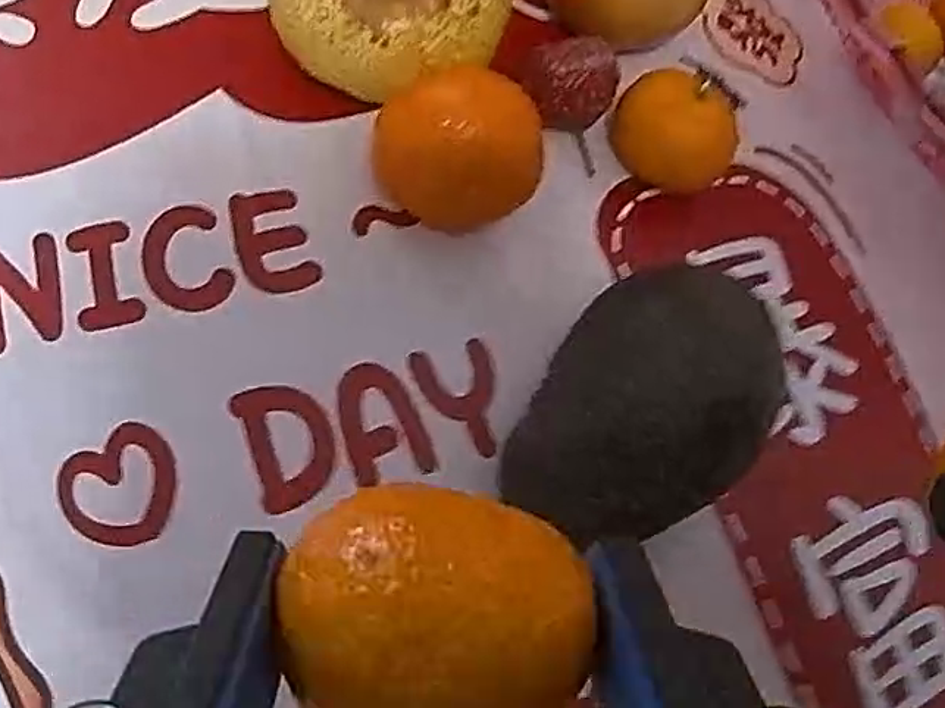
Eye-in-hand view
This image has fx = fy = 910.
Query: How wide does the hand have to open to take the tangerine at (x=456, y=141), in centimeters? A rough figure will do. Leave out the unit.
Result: 5
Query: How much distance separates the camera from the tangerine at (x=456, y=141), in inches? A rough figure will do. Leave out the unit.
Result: 9
